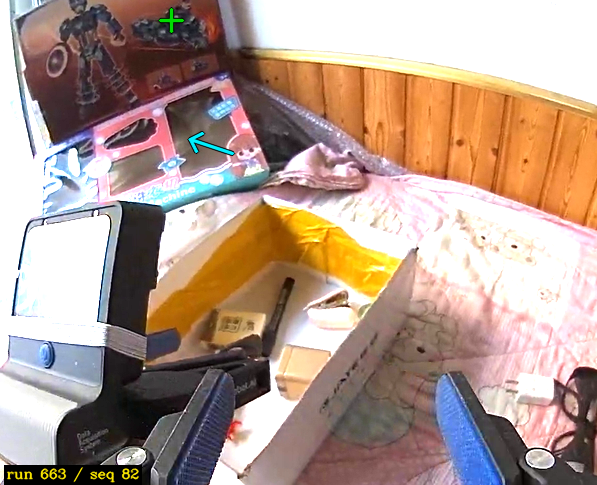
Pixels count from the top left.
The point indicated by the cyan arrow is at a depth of 77 centimetres.
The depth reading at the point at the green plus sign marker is 76 centimetres.
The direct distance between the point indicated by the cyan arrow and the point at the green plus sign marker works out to 29 centimetres.
